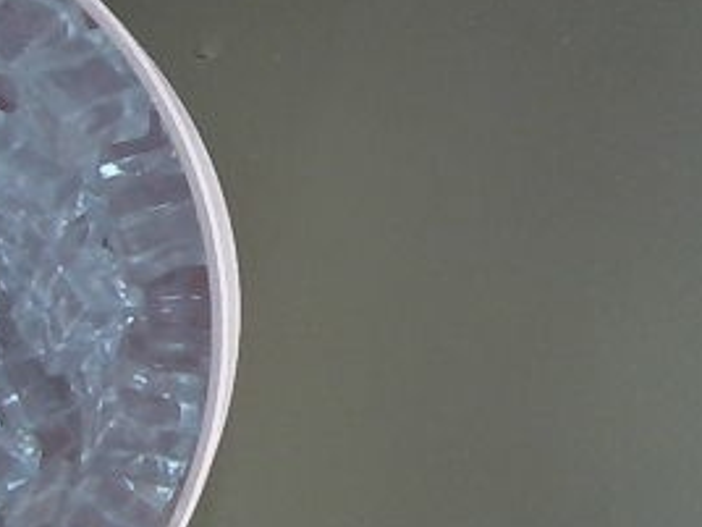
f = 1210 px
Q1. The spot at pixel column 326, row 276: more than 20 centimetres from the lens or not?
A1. yes

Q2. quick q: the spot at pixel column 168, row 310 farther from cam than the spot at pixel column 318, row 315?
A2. no

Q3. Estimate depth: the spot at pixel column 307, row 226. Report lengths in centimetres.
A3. About 35.5 centimetres from the camera.

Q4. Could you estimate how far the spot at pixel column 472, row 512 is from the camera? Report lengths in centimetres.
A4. Looks like 35.2 centimetres.

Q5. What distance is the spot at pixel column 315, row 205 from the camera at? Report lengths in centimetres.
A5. Close to 35.4 centimetres.

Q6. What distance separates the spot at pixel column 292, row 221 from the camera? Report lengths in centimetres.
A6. That's 35.5 centimetres.

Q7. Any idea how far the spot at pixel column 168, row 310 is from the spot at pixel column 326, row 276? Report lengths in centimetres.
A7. Straight line: 7.4 centimetres.

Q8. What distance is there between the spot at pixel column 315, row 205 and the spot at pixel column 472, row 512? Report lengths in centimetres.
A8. Roughly 9.9 centimetres.

